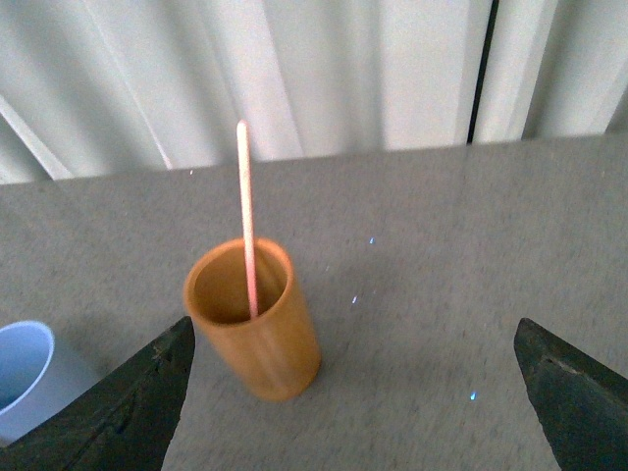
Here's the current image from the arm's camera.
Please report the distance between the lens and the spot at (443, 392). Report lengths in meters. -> 0.335 m, roughly.
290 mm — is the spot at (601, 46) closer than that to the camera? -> no
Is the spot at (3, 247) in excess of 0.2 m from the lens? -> yes
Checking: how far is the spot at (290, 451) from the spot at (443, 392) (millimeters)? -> approx 138 mm
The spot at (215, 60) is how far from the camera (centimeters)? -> About 52.5 cm from the camera.
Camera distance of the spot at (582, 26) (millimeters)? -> It's 455 mm away.
